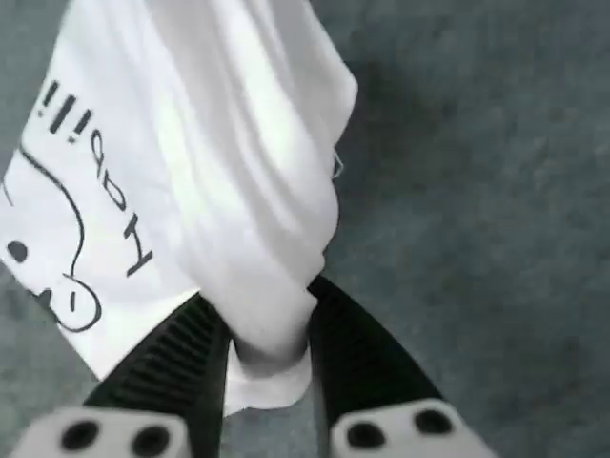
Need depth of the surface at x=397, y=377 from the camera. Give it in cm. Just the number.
8.9

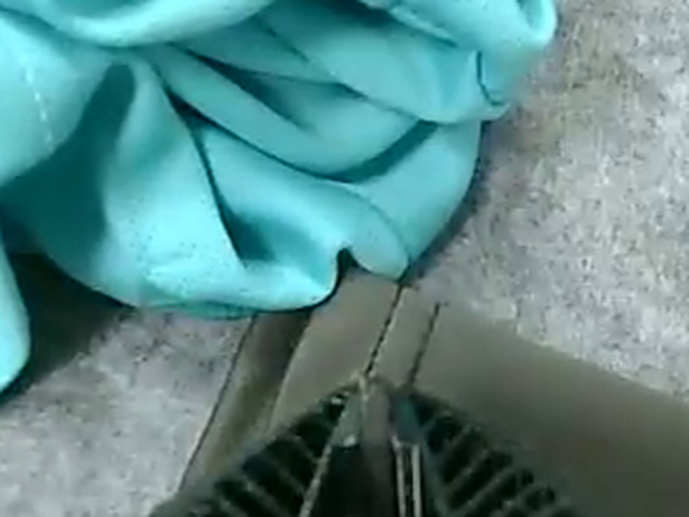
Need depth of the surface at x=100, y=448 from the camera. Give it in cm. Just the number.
16.9

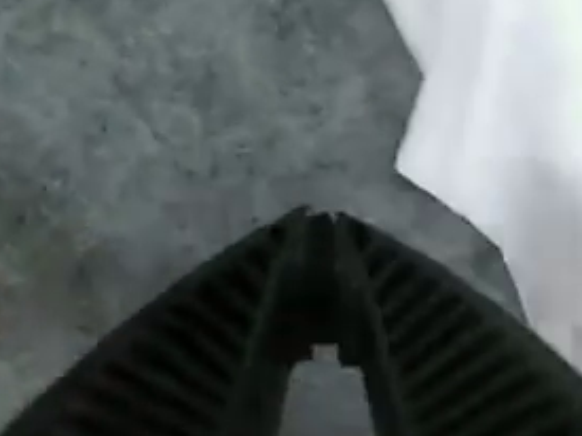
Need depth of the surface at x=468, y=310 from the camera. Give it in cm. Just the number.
11.3

